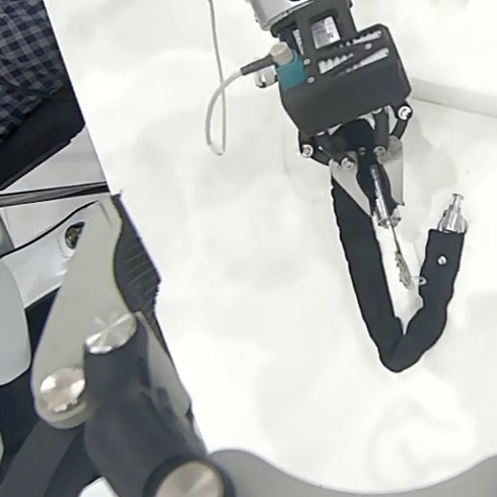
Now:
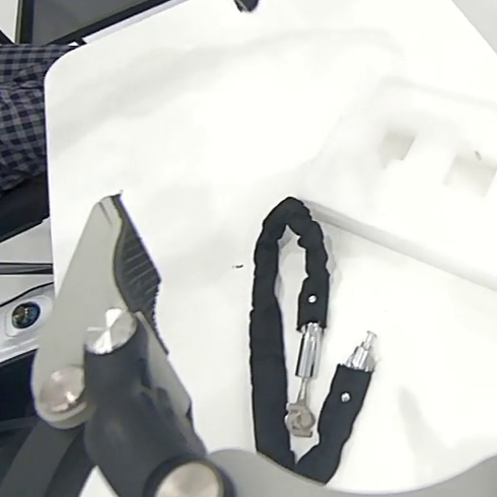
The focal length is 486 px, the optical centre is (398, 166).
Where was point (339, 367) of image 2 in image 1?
[431, 232]
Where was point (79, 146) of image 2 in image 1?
[97, 49]
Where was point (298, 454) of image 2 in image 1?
[405, 320]
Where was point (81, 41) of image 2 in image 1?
out of view
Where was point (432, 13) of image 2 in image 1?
out of view
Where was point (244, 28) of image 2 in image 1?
out of view
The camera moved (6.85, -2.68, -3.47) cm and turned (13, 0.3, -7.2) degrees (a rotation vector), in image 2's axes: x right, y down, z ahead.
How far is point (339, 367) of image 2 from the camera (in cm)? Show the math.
Match in image 1: (431, 232)
Lens distortion: small
Corrected for the turn = (431, 232) rotated by (-13, -0.3, 7.2) degrees = (414, 353)
Disparity in x = 414 - 339 = 75 px
Pixels from centre = 414 - 398 = 16 px
Depth = (focal length * move right - pixels from centre * move ahead) / disparity = (486 * 6.85 - 16 * (-3.47)) / 75 = (3329.1 - (-55.52)) / 75 = 3384.62 / 75 = 45.1 cm
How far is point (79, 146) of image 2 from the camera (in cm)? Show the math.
Match in image 1: (97, 49)
Lens distortion: too large to triangulate
Estimated depth ≈ 63.6 cm
